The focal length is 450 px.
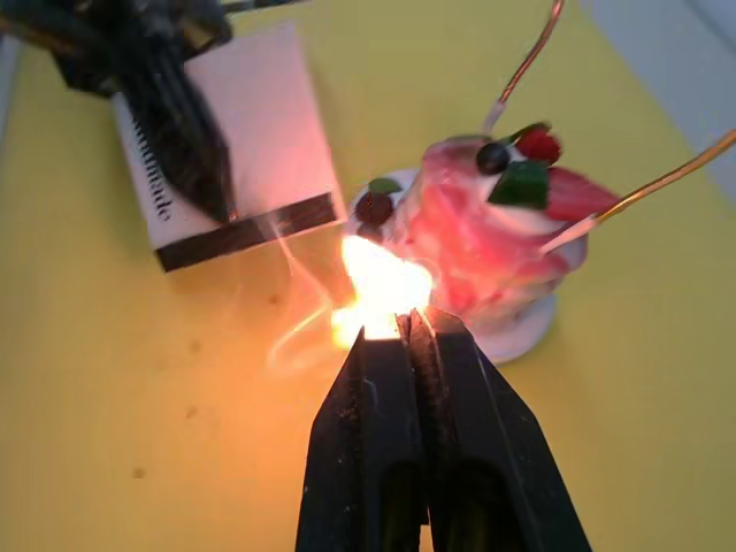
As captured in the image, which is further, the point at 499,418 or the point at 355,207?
the point at 355,207

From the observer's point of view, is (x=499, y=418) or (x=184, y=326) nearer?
(x=499, y=418)

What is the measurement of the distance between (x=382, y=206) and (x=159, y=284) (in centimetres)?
11.4

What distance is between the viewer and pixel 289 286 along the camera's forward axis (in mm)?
216

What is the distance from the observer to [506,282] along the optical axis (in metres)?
0.190

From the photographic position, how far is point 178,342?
19.1cm

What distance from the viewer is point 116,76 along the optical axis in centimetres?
17.0

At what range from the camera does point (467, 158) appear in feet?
0.621

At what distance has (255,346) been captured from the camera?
19.8 cm

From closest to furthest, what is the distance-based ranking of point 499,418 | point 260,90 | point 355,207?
1. point 499,418
2. point 260,90
3. point 355,207

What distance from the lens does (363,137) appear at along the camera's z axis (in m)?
0.284

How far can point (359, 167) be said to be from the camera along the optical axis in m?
0.270

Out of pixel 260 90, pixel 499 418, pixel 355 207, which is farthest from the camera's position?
pixel 355 207

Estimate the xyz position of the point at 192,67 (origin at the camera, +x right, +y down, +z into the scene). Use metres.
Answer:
(-0.069, -0.080, 0.172)

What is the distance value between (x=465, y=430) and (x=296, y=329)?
15.3 centimetres

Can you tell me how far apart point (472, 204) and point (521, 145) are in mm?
39

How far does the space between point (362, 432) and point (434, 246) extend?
14.2cm

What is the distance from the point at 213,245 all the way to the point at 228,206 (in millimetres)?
21

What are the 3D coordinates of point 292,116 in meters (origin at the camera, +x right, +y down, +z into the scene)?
(-0.028, -0.057, 0.164)

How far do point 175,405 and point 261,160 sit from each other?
0.103 m

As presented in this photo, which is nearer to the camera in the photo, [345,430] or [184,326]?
[345,430]

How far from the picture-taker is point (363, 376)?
69 millimetres

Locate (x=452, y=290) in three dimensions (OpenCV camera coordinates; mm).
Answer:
(38, 8, 200)
